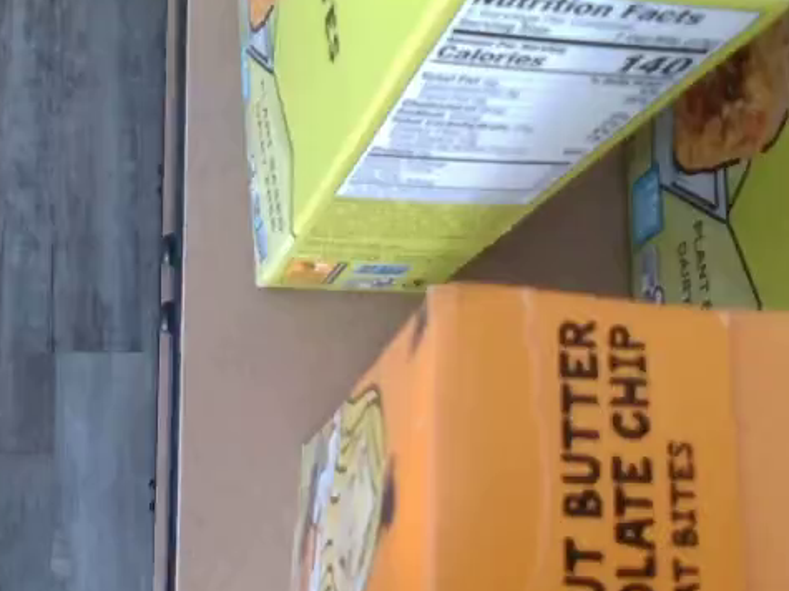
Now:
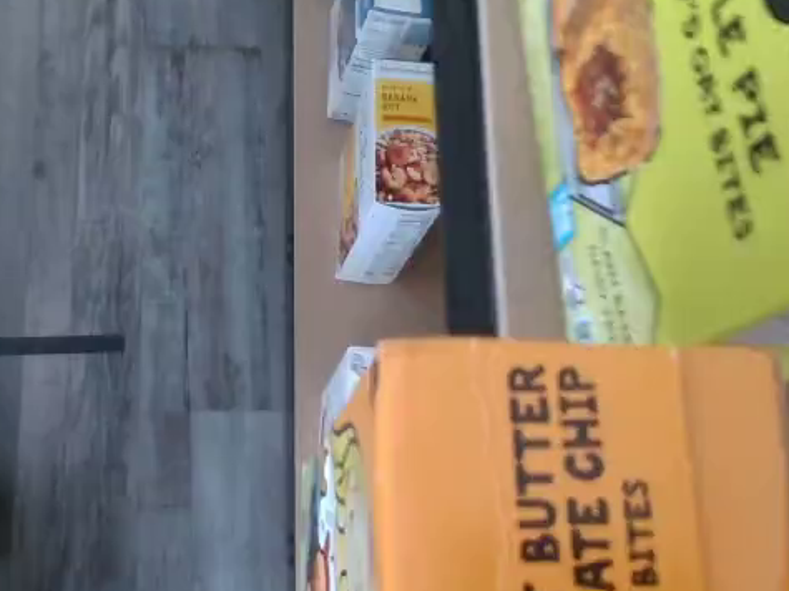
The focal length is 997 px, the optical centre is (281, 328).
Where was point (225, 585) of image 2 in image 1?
[86, 532]
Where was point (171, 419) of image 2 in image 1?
[34, 360]
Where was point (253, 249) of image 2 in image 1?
[126, 184]
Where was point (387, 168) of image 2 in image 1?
hidden
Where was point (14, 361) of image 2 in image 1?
out of view
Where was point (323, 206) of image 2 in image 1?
hidden
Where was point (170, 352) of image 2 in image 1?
[34, 291]
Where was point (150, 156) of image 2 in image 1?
[17, 83]
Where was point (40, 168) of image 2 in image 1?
out of view
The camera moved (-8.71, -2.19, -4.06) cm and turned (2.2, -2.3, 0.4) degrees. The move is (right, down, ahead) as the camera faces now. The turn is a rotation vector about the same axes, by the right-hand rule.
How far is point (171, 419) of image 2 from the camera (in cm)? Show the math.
Same point in image 1: (34, 360)
Lens distortion: small
Corrected for the turn = (34, 360) rotated by (-2.2, 2.3, -0.4) degrees = (76, 400)
Shift in x = 76 - 171 = -95 px
Pixels from centre = 76 - 281 = -205 px
Depth = (focal length * move right - pixels from centre * move ahead) / shift = (997 * (-8.71) - (-205) * (-4.06)) / (-95) = (-8683.87 - 832.3) / (-95) = -9516.17 / (-95) = 100.2 cm
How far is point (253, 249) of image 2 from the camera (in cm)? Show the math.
Same point in image 1: (126, 184)
Lens distortion: small
Corrected for the turn = (126, 184) rotated by (-2.2, 2.3, -0.4) degrees = (167, 224)
Shift in x = 167 - 253 = -86 px
Pixels from centre = 167 - 281 = -114 px
Depth = (focal length * move right - pixels from centre * move ahead) / shift = (997 * (-8.71) - (-114) * (-4.06)) / (-86) = (-8683.87 - 462.84) / (-86) = -9146.71 / (-86) = 106.4 cm
